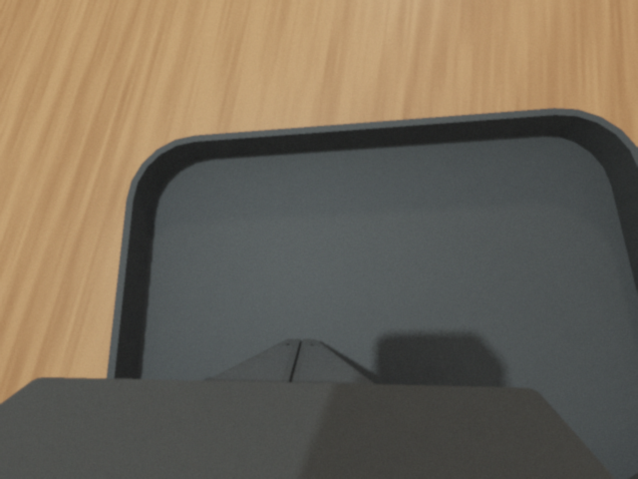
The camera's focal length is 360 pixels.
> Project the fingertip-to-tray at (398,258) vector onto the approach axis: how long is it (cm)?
roughly 2 cm
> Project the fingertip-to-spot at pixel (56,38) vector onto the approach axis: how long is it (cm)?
roughly 8 cm
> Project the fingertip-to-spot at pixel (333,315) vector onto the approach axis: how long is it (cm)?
roughly 1 cm
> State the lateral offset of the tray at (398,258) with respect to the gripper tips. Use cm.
4 cm to the right
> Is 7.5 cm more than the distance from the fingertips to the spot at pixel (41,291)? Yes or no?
no
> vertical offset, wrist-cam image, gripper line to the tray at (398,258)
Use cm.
3 cm up
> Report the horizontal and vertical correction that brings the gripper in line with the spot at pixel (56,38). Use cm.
13 cm to the left; 13 cm up
